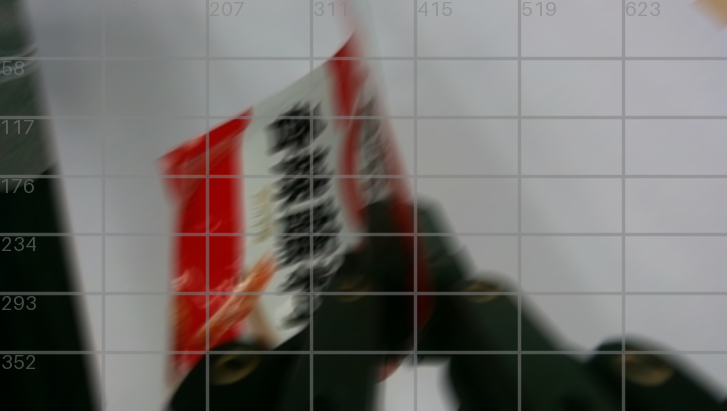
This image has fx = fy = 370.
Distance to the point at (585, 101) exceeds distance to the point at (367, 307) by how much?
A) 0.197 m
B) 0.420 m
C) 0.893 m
A
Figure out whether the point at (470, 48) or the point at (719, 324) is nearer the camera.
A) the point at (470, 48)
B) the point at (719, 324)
B
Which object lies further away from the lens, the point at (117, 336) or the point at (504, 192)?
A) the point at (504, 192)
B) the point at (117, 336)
A
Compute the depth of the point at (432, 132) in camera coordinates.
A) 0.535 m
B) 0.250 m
B
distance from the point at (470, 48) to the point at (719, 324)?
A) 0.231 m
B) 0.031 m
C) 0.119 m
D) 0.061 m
A
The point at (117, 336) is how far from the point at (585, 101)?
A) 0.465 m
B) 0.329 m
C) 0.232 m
B
